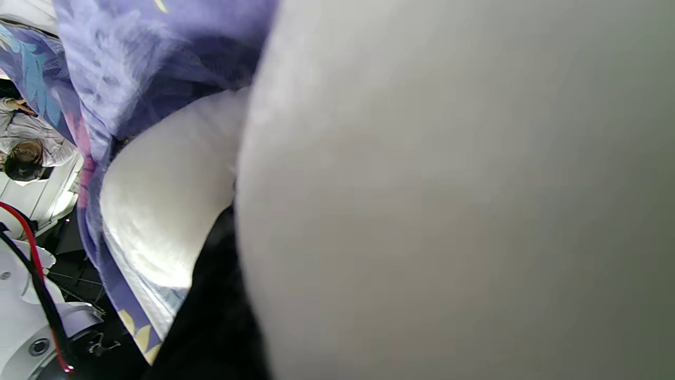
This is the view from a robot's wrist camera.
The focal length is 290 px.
Q: What distance is the spot at pixel (56,349) from the camera at?
A: It's 22.7 centimeters away.
Q: How far apart are the spot at pixel (47,347) and the spot at pixel (52,355) in real space, point to point?
A: About 0.8 centimeters, straight-line.
Q: the depth at the spot at pixel (52,355)?
A: Roughly 22.5 centimeters from the viewpoint.
